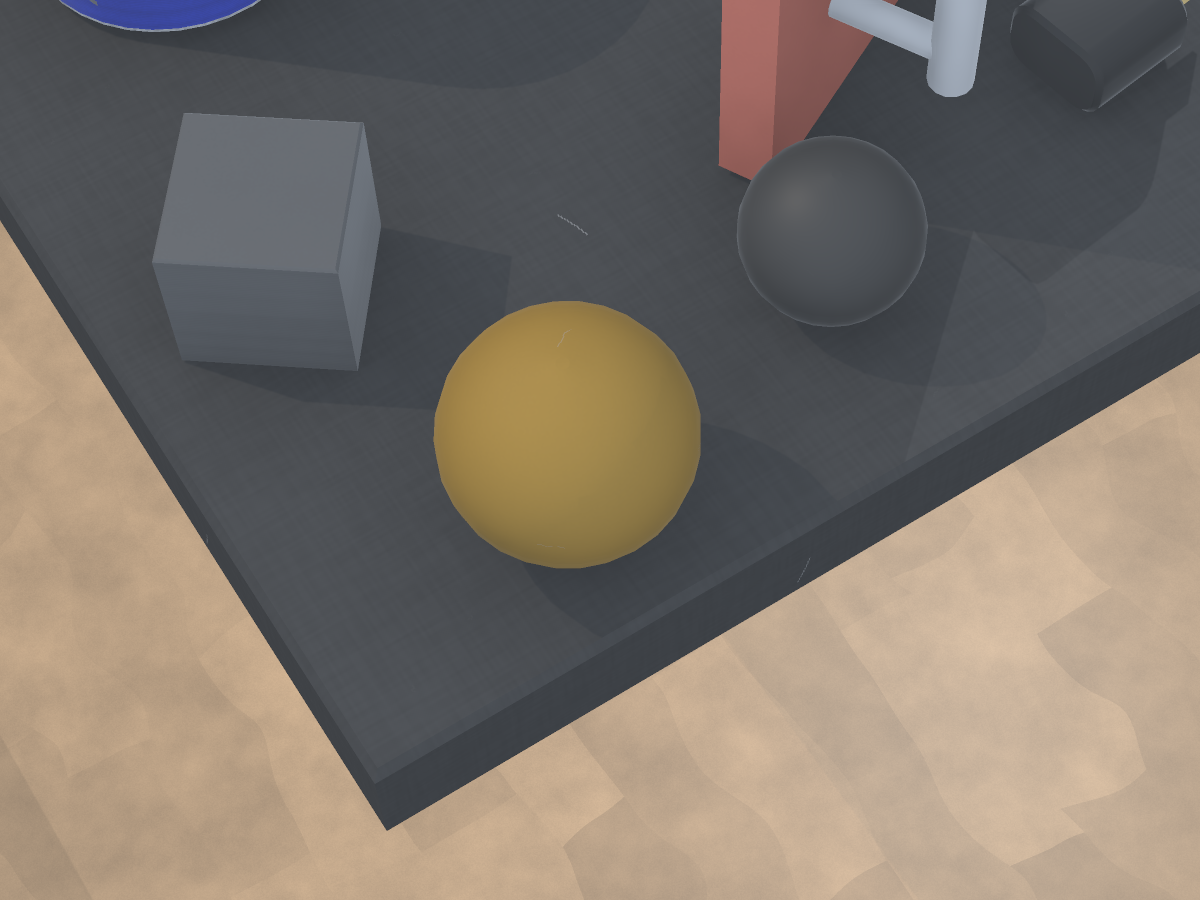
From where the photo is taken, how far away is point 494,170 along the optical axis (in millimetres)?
622

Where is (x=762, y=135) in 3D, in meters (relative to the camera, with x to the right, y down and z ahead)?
(0.037, -0.072, 0.598)

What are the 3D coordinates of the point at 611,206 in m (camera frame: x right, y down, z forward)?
(0.003, -0.058, 0.616)

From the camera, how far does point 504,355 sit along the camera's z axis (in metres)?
0.531

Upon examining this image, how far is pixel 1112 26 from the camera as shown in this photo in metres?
0.613

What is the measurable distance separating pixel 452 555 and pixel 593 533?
4.9 cm

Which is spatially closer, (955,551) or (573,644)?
(573,644)

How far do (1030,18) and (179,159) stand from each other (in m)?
0.204

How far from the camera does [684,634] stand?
57.7 cm

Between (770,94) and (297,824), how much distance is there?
38.77 inches

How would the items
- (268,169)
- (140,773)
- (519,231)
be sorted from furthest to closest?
1. (140,773)
2. (519,231)
3. (268,169)

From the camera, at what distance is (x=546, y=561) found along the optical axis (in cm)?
54.2

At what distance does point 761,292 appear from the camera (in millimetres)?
582

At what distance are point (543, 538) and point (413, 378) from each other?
0.248 ft

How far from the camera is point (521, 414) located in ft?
1.720

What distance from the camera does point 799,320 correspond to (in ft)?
1.918

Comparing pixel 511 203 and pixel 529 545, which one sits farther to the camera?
pixel 511 203
